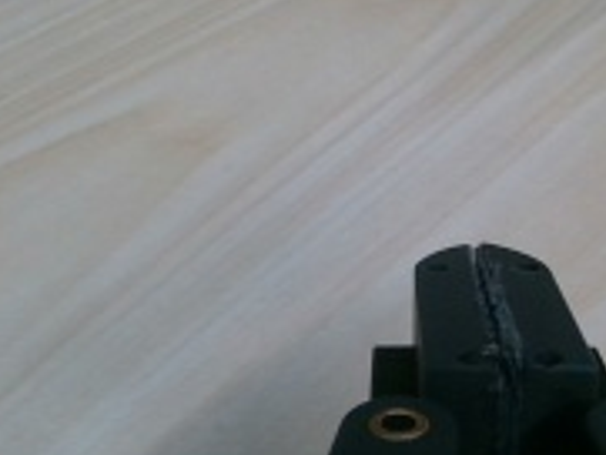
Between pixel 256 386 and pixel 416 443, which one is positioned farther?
pixel 256 386

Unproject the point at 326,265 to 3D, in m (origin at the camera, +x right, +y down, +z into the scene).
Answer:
(0.005, 0.008, 0.156)

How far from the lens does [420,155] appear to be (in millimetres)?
171

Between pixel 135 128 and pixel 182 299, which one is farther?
pixel 135 128

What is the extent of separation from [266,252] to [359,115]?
44 mm

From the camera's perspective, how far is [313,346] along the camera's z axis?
14.7 cm

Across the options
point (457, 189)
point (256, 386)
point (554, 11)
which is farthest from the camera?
point (554, 11)

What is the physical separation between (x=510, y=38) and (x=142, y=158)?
100 mm

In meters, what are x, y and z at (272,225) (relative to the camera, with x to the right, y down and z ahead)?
(-0.006, 0.000, 0.161)

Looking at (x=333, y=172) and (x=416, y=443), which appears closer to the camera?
(x=416, y=443)

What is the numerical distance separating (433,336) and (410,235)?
0.08 meters

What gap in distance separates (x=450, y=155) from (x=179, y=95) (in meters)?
0.07

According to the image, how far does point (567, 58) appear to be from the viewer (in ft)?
0.61

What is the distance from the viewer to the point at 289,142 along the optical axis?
0.17 meters

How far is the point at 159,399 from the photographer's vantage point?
0.14m

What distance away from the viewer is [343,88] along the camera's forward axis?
0.18 meters

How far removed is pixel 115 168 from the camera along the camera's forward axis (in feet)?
0.55

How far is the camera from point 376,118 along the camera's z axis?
17.6 centimetres

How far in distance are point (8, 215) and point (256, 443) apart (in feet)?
0.24

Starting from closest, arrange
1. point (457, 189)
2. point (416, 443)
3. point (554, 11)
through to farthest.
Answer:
point (416, 443)
point (457, 189)
point (554, 11)

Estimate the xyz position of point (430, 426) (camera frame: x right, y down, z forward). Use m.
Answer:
(0.012, 0.019, 0.069)

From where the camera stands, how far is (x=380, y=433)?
7.0 cm

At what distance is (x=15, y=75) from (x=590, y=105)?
0.459 feet
